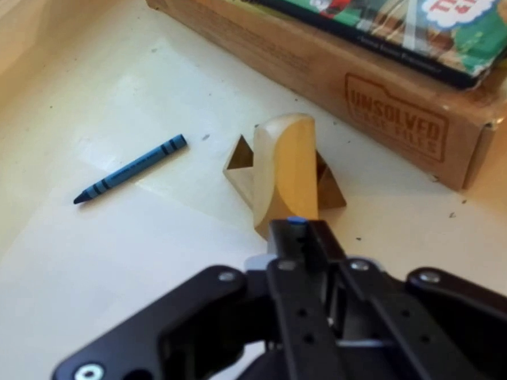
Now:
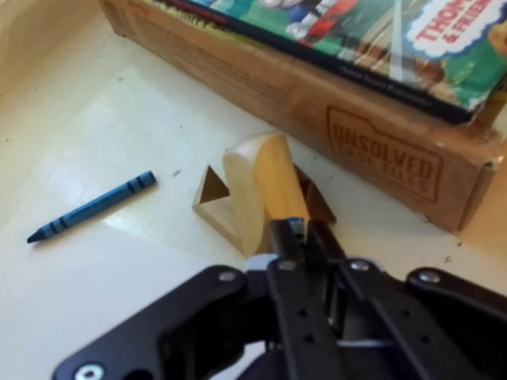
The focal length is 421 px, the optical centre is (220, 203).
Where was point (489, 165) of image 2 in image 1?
[489, 125]
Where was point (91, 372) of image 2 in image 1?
on the gripper
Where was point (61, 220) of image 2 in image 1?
[103, 182]
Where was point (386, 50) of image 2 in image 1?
[401, 21]
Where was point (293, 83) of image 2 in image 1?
[315, 53]
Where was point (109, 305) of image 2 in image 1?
[145, 252]
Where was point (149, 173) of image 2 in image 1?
[181, 136]
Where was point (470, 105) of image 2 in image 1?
[474, 71]
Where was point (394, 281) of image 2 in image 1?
on the gripper
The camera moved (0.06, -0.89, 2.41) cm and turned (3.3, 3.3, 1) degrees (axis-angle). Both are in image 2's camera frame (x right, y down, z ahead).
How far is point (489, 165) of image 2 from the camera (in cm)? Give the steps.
In image 1: (489, 125)
Lens distortion: small
Corrected for the turn = (489, 125) rotated by (-3.3, -3.3, -1) degrees = (453, 148)
Shift in x = 453 − 489 = -36 px
Pixels from centre = 453 − 220 = 233 px
Depth = (focal length × move right − pixels from centre × move ahead) ÷ shift = (421 × 0.06 − 233 × 2.41) ÷ (-36) = (25.26 − 561.53) ÷ (-36) = -536.27 ÷ (-36) = 14.9 cm
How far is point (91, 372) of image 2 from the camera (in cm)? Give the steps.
In image 1: it moves with the camera, so can't triangulate
Depth by eye ≈ 8.4 cm
